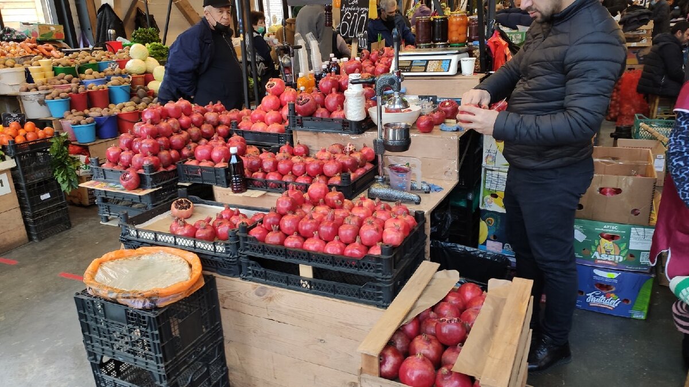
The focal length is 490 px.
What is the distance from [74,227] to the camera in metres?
5.04

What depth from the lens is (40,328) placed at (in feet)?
10.8

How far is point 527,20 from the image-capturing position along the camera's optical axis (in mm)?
6113

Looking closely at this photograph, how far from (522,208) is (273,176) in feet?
4.55

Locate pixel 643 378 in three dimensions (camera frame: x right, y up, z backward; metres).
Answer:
(1.58, -0.97, -2.58)

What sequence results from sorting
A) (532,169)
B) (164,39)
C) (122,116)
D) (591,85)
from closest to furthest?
(591,85)
(532,169)
(122,116)
(164,39)

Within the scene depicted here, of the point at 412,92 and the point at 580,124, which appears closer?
the point at 580,124

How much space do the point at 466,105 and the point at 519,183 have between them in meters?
0.52

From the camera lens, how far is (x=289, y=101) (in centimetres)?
339

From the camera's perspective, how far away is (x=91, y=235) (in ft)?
15.8

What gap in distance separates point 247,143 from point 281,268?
4.59 ft

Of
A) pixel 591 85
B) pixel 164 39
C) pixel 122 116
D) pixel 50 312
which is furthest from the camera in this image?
pixel 164 39

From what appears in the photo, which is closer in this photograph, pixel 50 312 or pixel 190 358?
pixel 190 358

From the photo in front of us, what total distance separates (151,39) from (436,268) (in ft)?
26.2

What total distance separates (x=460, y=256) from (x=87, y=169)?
4.12 metres

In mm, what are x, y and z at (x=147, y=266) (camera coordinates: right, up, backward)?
(-885, -331, -2203)

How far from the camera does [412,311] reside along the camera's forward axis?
1.78 meters

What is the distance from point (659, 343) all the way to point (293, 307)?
7.20ft

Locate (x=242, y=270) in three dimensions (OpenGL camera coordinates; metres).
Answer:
(-0.47, -0.35, -2.24)

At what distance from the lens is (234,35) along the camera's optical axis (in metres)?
12.2

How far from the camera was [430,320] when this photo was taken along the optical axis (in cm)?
178

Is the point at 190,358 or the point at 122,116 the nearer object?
the point at 190,358

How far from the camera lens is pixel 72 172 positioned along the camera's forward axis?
4770 mm
